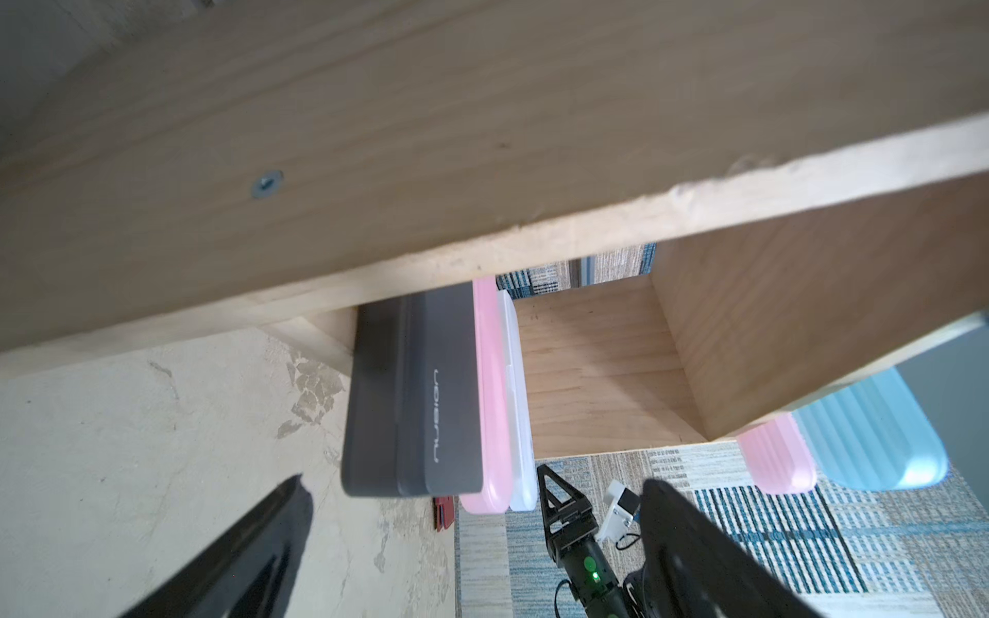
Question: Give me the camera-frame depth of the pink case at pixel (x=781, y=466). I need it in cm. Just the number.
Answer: 27

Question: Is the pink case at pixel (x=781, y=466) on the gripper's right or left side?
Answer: right

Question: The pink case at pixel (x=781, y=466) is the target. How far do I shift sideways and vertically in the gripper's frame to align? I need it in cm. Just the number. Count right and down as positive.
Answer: [24, 14]

